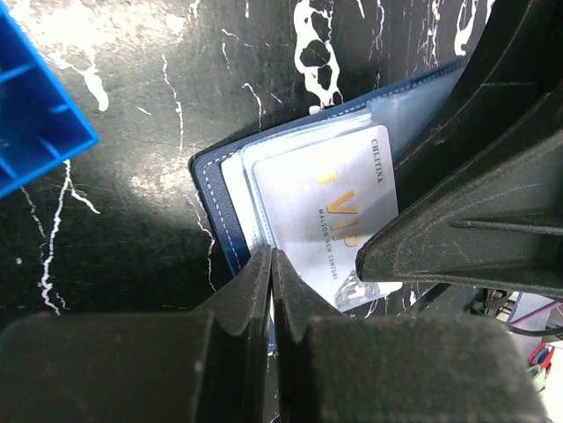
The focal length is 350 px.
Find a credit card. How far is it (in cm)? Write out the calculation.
Position in the image: (327, 191)
Edge pixels: (274, 243), (396, 207)
Apparent size = sqrt((396 - 274)**2 + (243 - 207)**2) = 127 px
Real size ~ 5.5 cm
Depth = focal length * real size / apparent size = 350 * 5.5 / 127 = 15.2 cm
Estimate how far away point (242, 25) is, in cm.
12.3
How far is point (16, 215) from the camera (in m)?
0.096
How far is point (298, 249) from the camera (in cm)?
14.9
